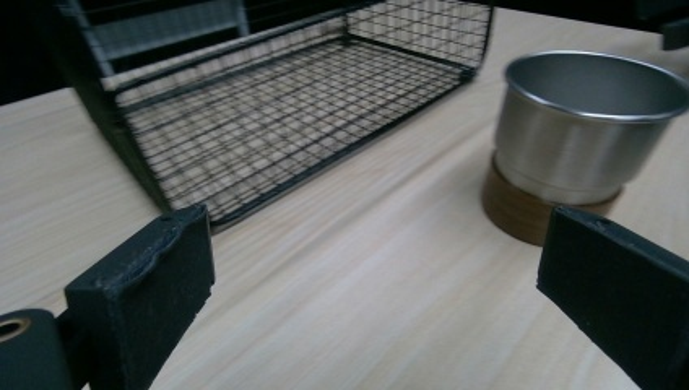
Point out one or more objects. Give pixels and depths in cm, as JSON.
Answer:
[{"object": "basket", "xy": [268, 114], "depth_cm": 32.7}, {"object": "cup", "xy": [587, 125], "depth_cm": 14.4}]

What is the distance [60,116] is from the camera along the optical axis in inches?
13.83

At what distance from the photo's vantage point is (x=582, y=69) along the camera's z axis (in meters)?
0.197

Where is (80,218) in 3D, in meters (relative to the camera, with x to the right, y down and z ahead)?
(-0.176, 0.016, 0.233)

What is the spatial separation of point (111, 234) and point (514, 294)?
0.237 m

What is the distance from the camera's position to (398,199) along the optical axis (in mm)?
233

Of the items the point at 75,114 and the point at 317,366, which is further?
the point at 75,114

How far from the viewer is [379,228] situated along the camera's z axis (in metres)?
0.213

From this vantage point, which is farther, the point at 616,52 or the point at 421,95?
the point at 616,52

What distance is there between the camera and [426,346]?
15.7cm

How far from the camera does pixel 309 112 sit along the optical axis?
1.061ft

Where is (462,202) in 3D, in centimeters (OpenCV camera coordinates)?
(7.7, 0.5, 22.7)

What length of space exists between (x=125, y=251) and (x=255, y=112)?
0.284m

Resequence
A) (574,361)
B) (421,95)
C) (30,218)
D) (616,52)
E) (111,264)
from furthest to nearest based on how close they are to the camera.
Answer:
(616,52) > (421,95) > (30,218) > (574,361) > (111,264)

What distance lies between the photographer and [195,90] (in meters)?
0.379

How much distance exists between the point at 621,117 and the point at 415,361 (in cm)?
13.0

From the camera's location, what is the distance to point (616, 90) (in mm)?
189

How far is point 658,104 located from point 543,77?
5.4 cm
